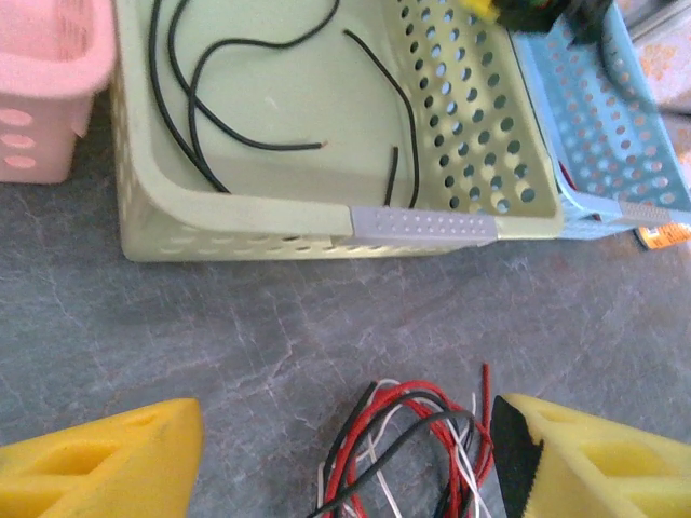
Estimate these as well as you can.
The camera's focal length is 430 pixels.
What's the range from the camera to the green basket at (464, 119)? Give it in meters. Roughly 0.265 metres
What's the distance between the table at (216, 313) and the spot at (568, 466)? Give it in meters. Roughly 0.157 metres
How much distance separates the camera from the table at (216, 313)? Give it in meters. Roughly 0.191 metres
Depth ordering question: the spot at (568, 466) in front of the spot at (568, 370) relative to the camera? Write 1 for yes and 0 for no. 1
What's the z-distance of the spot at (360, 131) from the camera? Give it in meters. Roughly 0.270 metres
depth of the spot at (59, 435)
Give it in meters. Roughly 0.073 metres
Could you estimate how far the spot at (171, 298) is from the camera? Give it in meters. Roughly 0.182 metres
